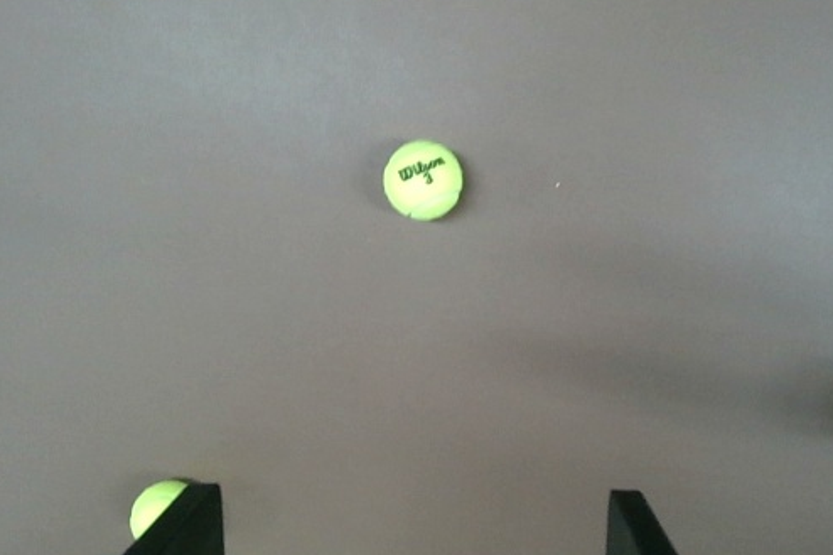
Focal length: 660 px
Prompt: I'm wondering whether the ball at x=424, y=174 is less wide than 41 mm.
Response: No

Prompt: Along the viewing direction, how far away is the ball at x=424, y=174?
Response: 558 mm

